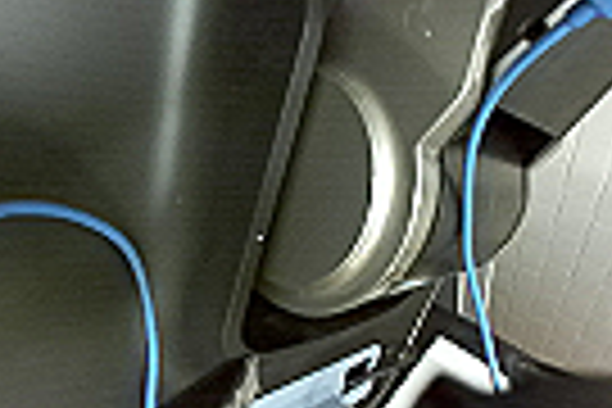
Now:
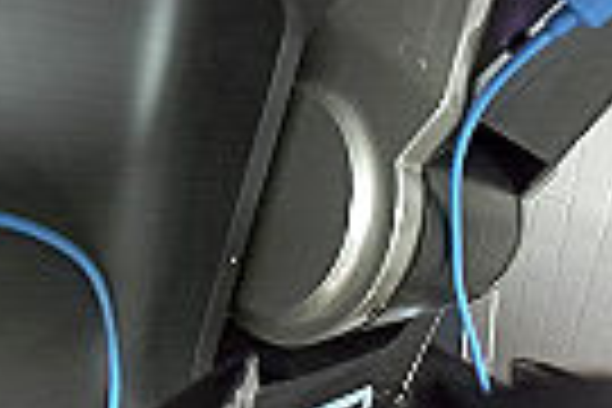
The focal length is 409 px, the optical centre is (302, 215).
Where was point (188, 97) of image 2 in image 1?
[211, 81]
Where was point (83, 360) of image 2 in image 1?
[124, 331]
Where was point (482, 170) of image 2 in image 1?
[493, 143]
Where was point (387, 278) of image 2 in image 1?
[404, 257]
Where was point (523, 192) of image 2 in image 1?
[529, 165]
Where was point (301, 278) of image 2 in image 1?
[324, 255]
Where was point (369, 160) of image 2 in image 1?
[389, 144]
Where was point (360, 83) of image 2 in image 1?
[380, 68]
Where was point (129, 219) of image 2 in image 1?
[159, 201]
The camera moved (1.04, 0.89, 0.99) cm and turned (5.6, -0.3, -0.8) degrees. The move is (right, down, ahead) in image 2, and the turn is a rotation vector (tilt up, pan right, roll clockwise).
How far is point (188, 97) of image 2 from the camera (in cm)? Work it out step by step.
Match in image 1: (211, 81)
Lens distortion: small
Corrected for the turn = (211, 81) rotated by (-5.6, 0.3, 0.8) degrees = (217, 123)
Shift in x = 217 − 188 = 29 px
Pixels from centre = 217 − 302 = -85 px
Depth = (focal length × move right − pixels from centre × move ahead) / shift = (409 × 1.04 − (-85) × 0.99) / 29 = (425.36 − (-84.15)) / 29 = 509.51 / 29 = 17.6 cm
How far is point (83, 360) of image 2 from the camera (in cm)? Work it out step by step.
Match in image 1: (124, 331)
Lens distortion: small
Corrected for the turn = (124, 331) rotated by (-5.6, 0.3, 0.8) degrees = (119, 373)
Shift in x = 119 − 83 = 36 px
Pixels from centre = 119 − 302 = -183 px
Depth = (focal length × move right − pixels from centre × move ahead) / shift = (409 × 1.04 − (-183) × 0.99) / 36 = (425.36 − (-181.17)) / 36 = 606.53 / 36 = 16.8 cm
